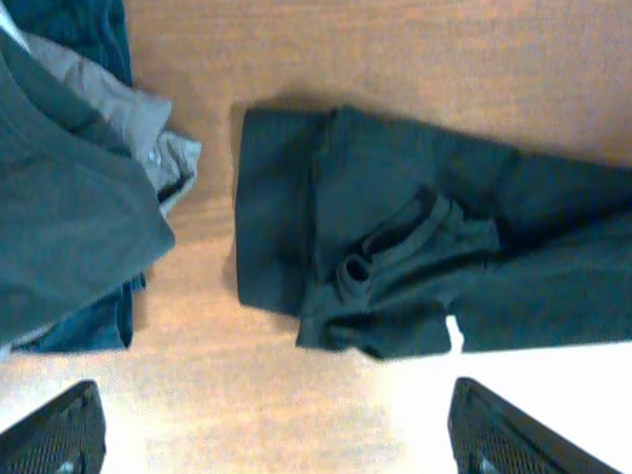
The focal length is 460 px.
Checking: how far is the spot at column 289, row 9 from my camera right now, in millimeters?
403 millimetres
Quick check: how far is the spot at column 289, row 9 from the spot at column 153, row 329, in millimeters?
307 millimetres
Now find how far the spot at column 530, row 43 is from the spot at column 369, row 177. Report lengths in millimeters.
203 millimetres
